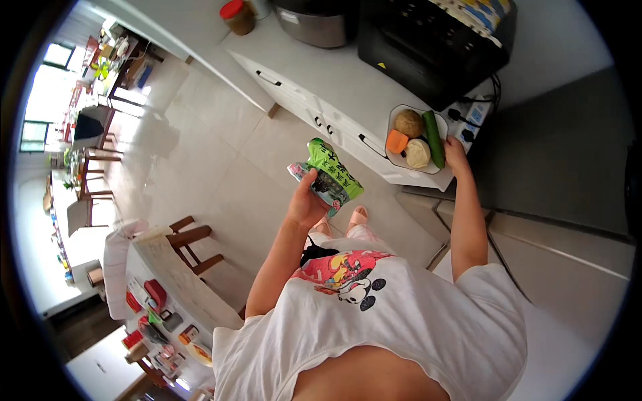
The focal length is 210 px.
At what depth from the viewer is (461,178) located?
1.249 ft

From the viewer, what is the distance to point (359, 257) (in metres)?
0.326

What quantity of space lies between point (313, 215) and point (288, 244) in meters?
0.075

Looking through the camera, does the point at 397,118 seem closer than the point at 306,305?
No

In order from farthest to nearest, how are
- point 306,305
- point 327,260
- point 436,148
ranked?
point 436,148, point 327,260, point 306,305

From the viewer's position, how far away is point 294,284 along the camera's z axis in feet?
0.909

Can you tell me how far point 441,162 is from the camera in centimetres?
44.6

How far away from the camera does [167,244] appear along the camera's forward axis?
0.894 m

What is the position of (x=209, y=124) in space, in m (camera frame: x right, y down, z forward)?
(-0.910, -0.523, 1.333)

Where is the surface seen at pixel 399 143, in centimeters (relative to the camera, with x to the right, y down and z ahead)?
(17.1, -11.8, 46.8)

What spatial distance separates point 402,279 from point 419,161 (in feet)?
1.025

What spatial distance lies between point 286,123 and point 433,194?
1025 millimetres

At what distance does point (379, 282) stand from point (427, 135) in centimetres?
37.7

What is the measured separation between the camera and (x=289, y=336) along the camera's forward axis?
0.609ft

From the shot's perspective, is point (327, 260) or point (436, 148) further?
point (436, 148)

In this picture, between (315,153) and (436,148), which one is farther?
(436,148)

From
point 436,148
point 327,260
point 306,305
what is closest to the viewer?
point 306,305

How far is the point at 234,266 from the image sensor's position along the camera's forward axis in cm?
140.4

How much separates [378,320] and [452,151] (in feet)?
1.346

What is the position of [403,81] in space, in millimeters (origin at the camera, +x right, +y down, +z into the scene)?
(208, -304, 479)

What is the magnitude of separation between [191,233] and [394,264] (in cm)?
135.7

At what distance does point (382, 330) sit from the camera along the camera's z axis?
177mm

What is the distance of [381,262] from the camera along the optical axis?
0.967ft
